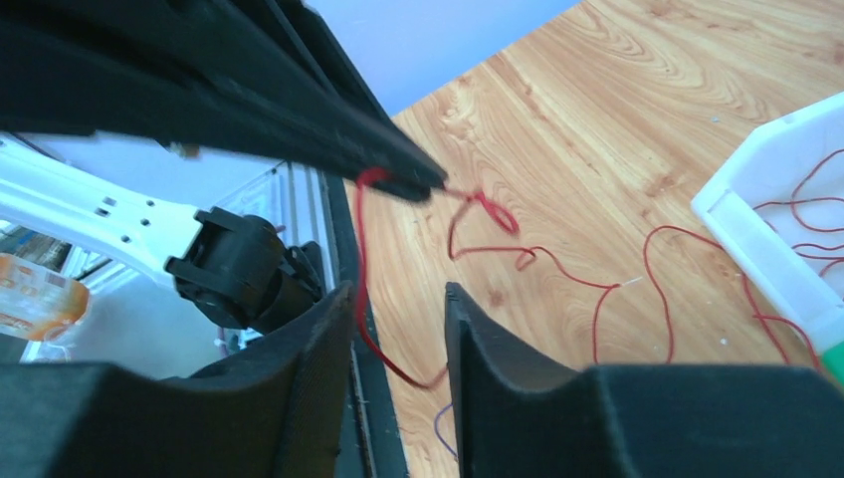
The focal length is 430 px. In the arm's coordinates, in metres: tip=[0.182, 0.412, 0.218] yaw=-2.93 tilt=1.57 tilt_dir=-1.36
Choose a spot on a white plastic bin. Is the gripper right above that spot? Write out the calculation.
White plastic bin: pixel (789, 143)
Spot straight below the gripper: (537, 440)
Error right in the picture ≈ 0.199 m
Error up in the picture ≈ 0.132 m
Picture right, in the arm's axes = (cos(yaw), sin(yaw)) = (cos(-2.93), sin(-2.93)) = (-0.978, -0.210)
Picture up, in the arm's axes = (-sin(yaw), cos(yaw)) = (0.210, -0.978)
Move = error right * picture right + error up * picture up = 0.199 * (-0.978, -0.210) + 0.132 * (0.210, -0.978) = (-0.167, -0.171) m
New position = tip + move = (0.182, 0.412) + (-0.167, -0.171) = (0.015, 0.241) m
Distance to move = sqrt((-0.167)^2 + (-0.171)^2) = 0.239 m
Lined up (within 0.02 m)? 0.239 >= 0.02, so no
